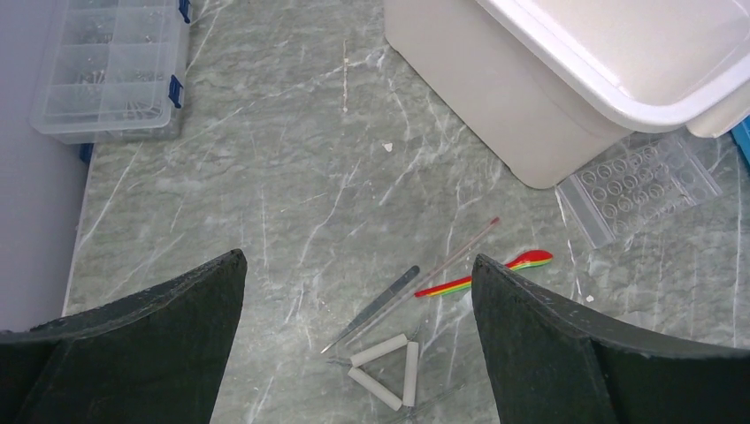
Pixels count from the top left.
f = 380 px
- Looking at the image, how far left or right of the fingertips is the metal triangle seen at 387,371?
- Right 2 cm.
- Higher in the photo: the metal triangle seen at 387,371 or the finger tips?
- The finger tips.
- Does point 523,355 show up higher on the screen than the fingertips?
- No.
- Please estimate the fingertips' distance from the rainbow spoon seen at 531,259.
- Approximately 28 cm.
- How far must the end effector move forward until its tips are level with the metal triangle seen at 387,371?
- Approximately 3 cm.
